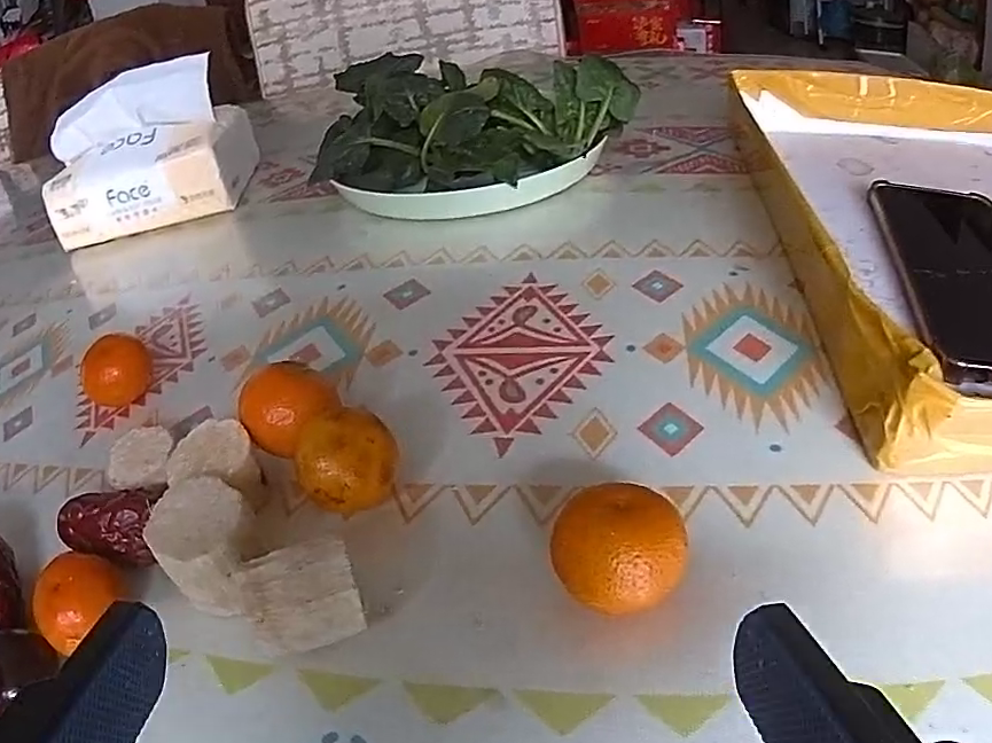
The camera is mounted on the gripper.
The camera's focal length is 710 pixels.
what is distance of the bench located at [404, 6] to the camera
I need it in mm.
Along the camera's viewing axis, the bench located at [404, 6] is 799mm out.
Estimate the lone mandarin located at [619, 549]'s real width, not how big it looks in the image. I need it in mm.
Measured across, the lone mandarin located at [619, 549] comes to 36mm.
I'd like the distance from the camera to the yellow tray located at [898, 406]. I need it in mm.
The depth of the yellow tray located at [898, 406] is 179mm.
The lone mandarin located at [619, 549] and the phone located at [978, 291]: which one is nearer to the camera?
In the comparison between the lone mandarin located at [619, 549] and the phone located at [978, 291], the closer to the camera is the lone mandarin.
